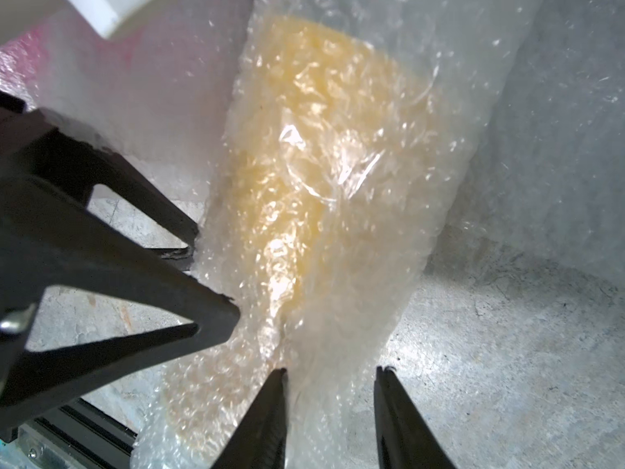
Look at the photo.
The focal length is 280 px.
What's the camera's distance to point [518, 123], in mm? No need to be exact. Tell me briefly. About 135 mm.
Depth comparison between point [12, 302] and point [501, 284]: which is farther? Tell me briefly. Farther: point [501, 284]
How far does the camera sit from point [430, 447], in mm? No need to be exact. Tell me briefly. It's roughly 62 mm from the lens.
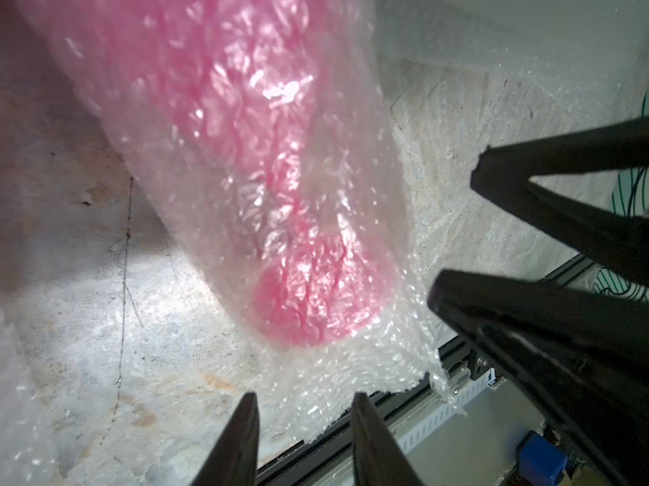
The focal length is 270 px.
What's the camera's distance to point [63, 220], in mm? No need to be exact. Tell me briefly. About 105 mm.
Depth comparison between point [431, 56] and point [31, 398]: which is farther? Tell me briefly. Farther: point [431, 56]
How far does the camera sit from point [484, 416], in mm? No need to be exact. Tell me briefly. It's roughly 444 mm from the lens.
